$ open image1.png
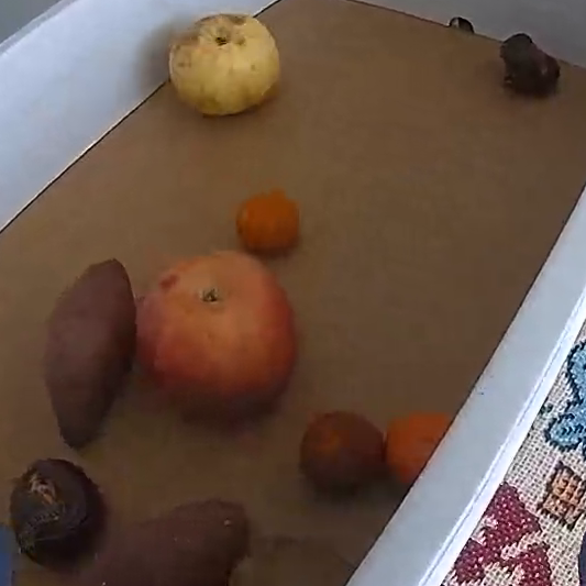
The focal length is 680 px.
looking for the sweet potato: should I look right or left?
Left.
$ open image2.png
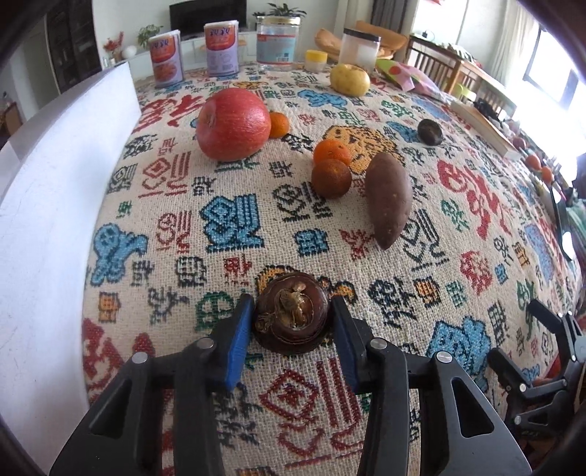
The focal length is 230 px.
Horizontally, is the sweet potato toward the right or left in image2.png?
Right.
